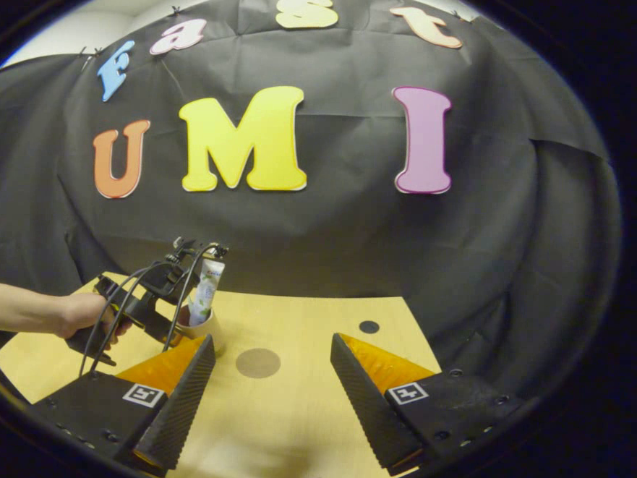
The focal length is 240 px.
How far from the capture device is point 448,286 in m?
0.612

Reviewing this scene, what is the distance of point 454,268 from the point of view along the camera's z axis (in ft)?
1.928

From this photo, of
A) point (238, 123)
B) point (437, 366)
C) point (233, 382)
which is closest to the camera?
point (233, 382)

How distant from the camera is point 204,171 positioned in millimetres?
533

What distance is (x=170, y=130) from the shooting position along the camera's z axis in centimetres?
49.6

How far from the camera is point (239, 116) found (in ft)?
1.604

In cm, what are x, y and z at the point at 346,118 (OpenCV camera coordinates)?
(8.1, -32.1, 47.8)

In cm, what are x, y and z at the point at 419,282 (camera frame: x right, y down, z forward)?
(29.9, 13.9, 61.8)

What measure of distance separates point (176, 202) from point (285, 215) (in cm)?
31.9

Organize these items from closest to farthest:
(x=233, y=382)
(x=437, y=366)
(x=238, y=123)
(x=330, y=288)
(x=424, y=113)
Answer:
(x=233, y=382), (x=437, y=366), (x=424, y=113), (x=238, y=123), (x=330, y=288)

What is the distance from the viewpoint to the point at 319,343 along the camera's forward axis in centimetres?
47.3

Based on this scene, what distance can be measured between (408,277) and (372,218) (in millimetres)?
228

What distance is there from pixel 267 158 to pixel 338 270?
0.371 meters

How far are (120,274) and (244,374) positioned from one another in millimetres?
694

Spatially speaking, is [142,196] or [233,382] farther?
[142,196]

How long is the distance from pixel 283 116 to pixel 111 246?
777 mm

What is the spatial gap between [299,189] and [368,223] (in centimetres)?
18.9

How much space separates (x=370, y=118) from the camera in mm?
471

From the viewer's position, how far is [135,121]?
0.478m

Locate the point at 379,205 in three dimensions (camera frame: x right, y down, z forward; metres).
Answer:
(0.146, -0.090, 0.532)

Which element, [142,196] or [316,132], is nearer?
[316,132]

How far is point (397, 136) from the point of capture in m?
0.472
